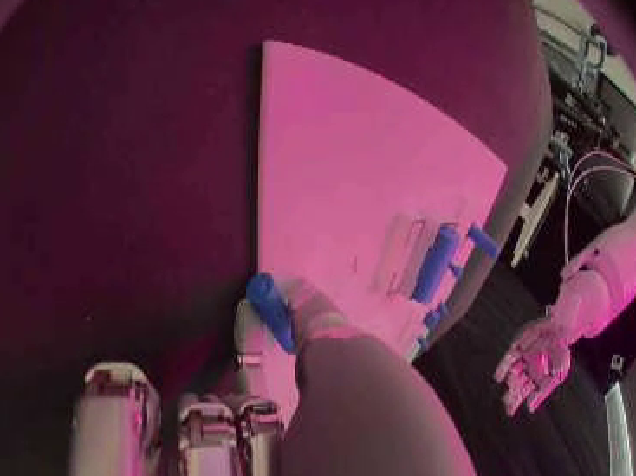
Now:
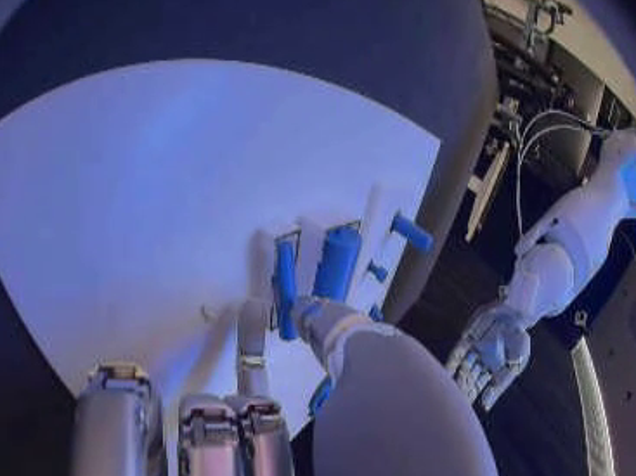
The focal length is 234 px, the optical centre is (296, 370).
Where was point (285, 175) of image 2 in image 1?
[424, 171]
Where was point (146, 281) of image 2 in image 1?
[342, 209]
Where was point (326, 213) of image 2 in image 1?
[436, 208]
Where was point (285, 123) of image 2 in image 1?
[432, 135]
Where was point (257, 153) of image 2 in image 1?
[416, 150]
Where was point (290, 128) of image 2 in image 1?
[434, 140]
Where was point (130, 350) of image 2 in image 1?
[313, 261]
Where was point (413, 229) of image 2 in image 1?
[483, 237]
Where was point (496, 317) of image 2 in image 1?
[542, 332]
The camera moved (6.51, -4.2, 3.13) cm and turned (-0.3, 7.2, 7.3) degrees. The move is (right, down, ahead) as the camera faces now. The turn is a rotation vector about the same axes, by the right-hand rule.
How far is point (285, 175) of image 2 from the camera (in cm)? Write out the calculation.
In image 1: (424, 171)
Lens distortion: too large to triangulate
Depth ≈ 10.6 cm
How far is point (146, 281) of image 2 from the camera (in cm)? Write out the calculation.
In image 1: (342, 209)
Lens distortion: too large to triangulate
Depth ≈ 8.4 cm
